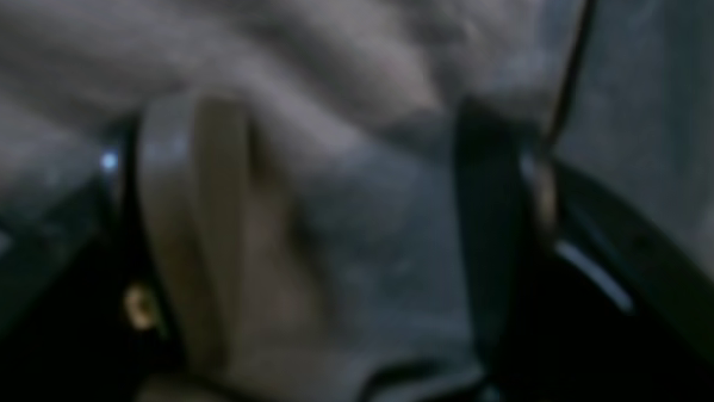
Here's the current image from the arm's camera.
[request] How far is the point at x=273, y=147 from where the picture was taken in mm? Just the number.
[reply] 101
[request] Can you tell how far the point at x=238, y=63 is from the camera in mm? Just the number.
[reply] 103
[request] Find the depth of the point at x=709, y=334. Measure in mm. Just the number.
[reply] 65
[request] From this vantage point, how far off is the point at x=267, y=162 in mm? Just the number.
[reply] 100
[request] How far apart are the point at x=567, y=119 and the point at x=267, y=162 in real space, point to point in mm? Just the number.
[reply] 48
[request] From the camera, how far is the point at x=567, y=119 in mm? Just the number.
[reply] 104
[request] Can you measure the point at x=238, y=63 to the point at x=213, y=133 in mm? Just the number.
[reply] 17
